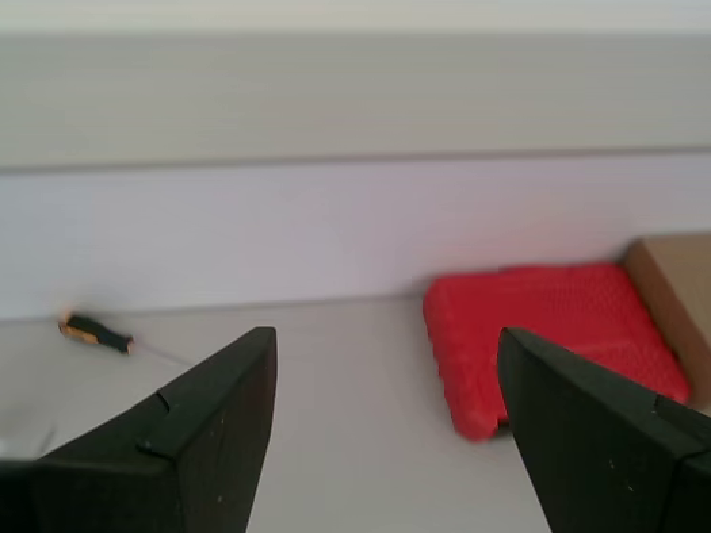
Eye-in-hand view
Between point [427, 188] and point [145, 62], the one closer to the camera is point [145, 62].
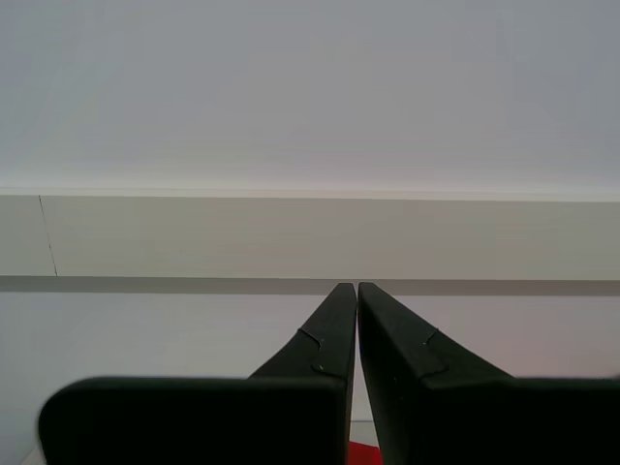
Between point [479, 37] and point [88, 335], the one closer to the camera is point [479, 37].
